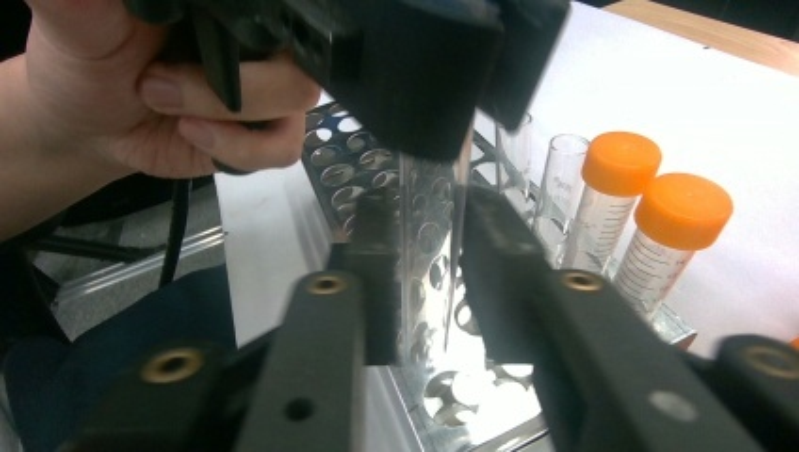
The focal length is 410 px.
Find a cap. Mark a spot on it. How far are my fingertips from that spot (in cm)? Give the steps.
Where the fingertips would meet: at (431, 249), depth ≈ 11.2 cm
Cap: at (683, 211), depth ≈ 10.5 cm
Forward = object depth − fingertip depth = 10.5 − 11.2 = -0.7 cm
Right of the fingertips ≈ 6.5 cm
Down from the fingertips ≈ -1.0 cm
Distance = √(forward² + right² + down²) = √((-0.7)² + 6.5² + (-1.0)²) = 6.6 cm
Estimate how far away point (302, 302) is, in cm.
6.9
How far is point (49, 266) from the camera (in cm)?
128.7
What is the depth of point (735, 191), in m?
0.27
